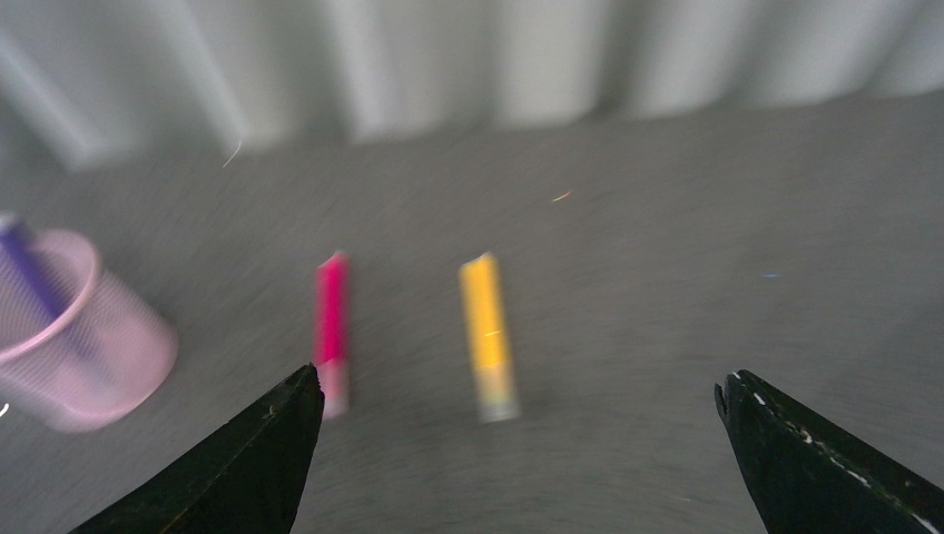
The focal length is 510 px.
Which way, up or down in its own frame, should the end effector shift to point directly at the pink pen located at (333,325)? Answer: down
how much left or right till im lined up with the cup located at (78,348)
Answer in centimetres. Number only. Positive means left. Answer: 22.2
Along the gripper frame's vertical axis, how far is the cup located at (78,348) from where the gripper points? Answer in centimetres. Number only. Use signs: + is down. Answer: 10.1
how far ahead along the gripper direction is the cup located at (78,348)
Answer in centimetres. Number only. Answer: 13.9
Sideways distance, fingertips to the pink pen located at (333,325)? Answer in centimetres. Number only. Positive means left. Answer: 10.2
